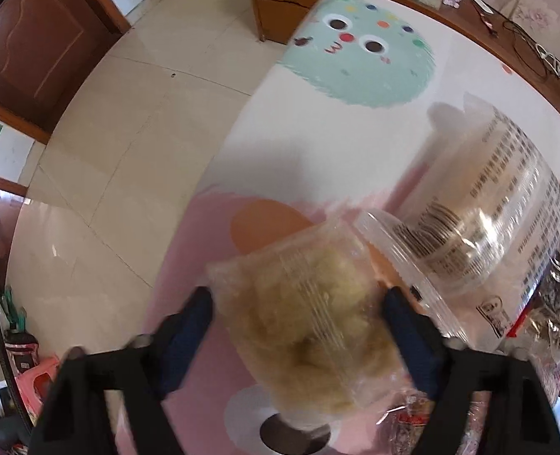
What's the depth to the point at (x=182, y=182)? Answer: Roughly 0.838 m.
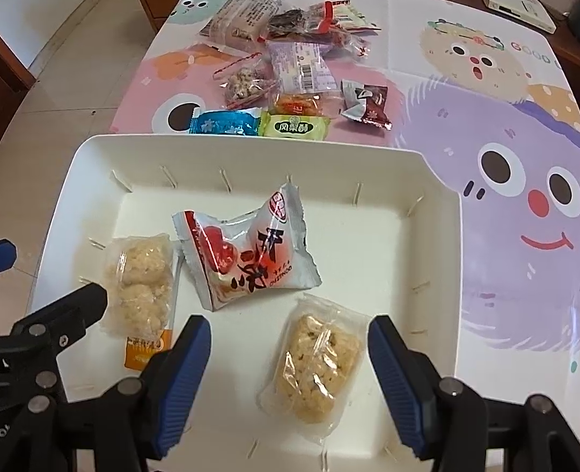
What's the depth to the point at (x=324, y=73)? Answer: Roughly 0.315 m.
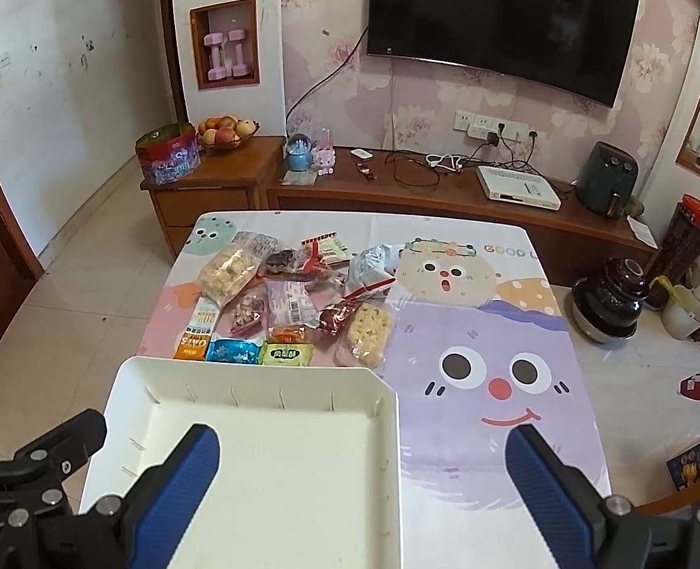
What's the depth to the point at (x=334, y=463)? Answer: Roughly 0.368 m.
